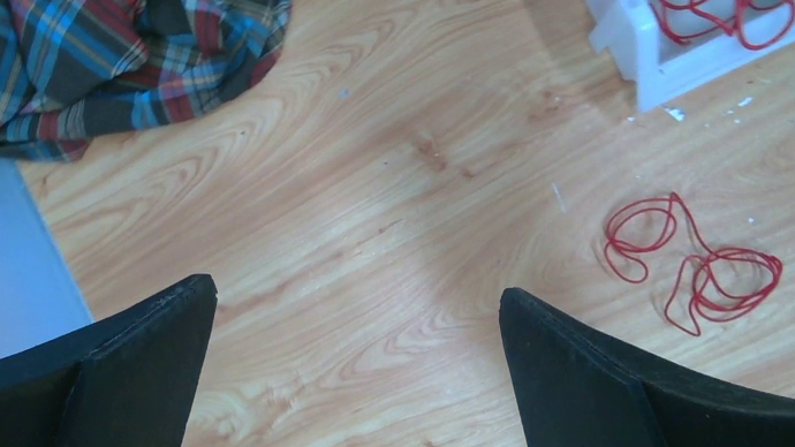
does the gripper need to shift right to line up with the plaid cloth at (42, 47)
no
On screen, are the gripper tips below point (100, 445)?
no
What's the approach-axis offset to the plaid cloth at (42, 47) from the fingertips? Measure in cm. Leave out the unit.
25.8
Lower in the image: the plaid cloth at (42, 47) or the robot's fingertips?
the robot's fingertips
